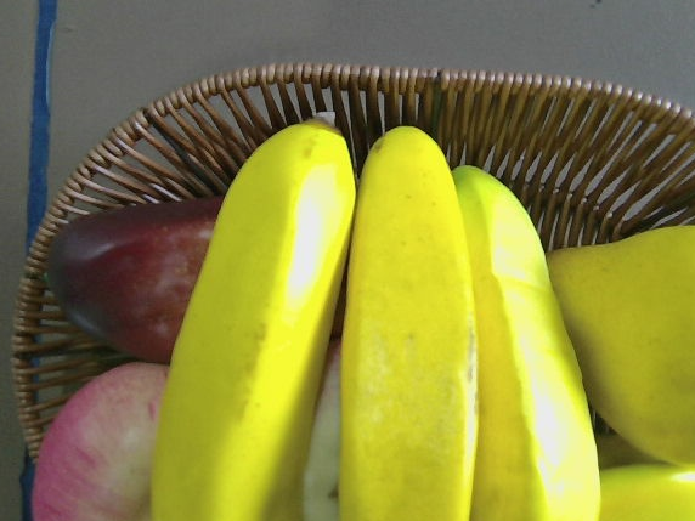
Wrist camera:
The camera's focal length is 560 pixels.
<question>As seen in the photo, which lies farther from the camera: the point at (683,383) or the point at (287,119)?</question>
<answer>Probably the point at (287,119).</answer>
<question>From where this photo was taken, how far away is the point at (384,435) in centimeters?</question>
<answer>Its depth is about 14.2 cm.</answer>
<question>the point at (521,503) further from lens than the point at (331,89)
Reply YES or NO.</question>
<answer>NO.</answer>
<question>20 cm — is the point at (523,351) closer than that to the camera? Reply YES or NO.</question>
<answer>YES.</answer>
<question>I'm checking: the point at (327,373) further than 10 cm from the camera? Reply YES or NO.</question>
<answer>YES.</answer>
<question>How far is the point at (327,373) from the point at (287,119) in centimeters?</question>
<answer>I'd say 10.5 cm.</answer>
